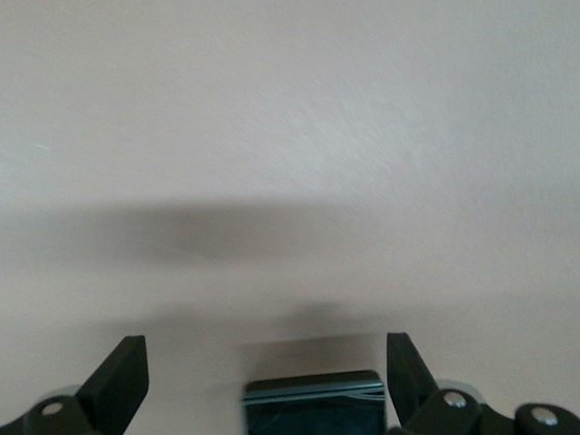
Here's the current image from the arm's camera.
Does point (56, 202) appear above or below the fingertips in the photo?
In the photo, point (56, 202) is above the fingertips.

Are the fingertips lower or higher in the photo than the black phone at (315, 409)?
The fingertips are higher in the photo.

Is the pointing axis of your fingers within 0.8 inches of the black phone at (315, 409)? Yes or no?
No.

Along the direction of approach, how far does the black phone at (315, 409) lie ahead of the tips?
Around 1.9 centimeters to go.

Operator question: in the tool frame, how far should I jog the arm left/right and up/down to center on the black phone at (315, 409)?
It's 2.1 centimeters right and 4.3 centimeters down.

